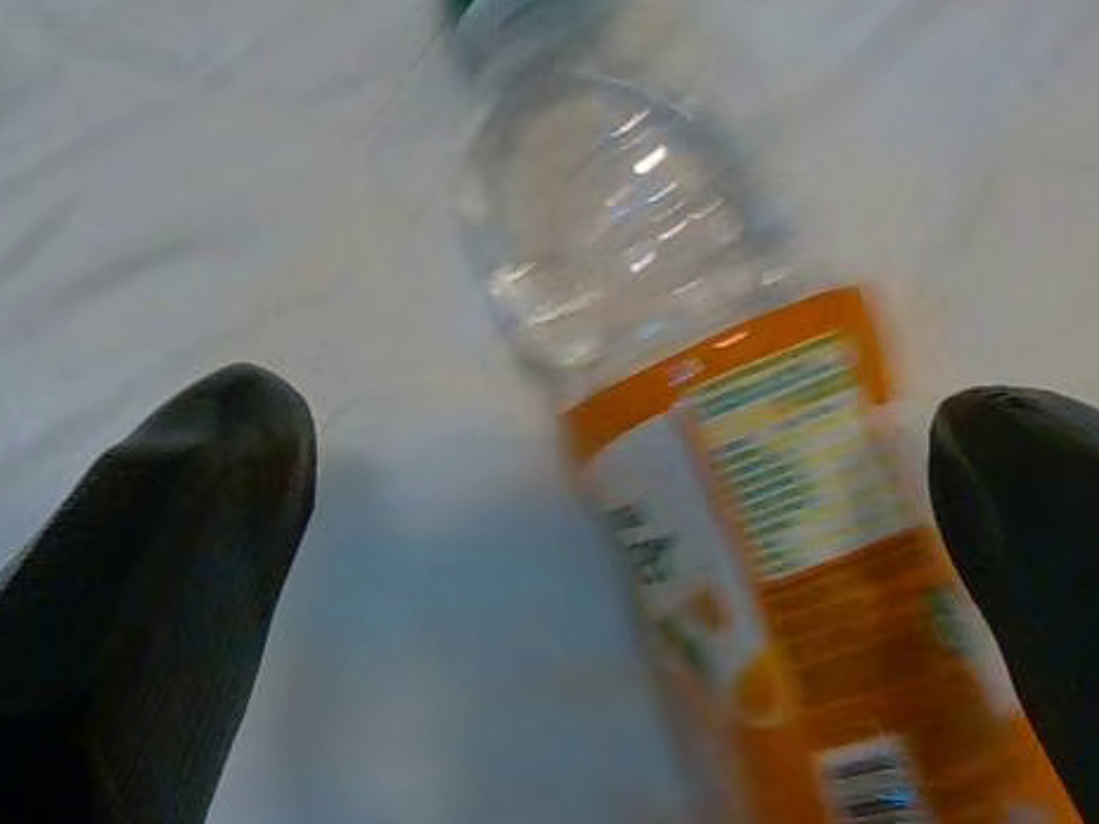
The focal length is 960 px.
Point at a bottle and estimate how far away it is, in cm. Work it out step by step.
Location: (721, 387)
Opposite edges: (579, 480), (880, 352)
Span in the image = √((880 − 579)² + (480 − 352)²) = 327 px
True span ≈ 4.9 cm
Depth = focal length × true span / span in the image = 960 × 4.9 / 327 = 14.4 cm
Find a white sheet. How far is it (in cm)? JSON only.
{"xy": [136, 107], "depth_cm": 19.0}
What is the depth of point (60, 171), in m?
0.188
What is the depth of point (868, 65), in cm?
19.4
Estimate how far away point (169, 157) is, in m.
0.188
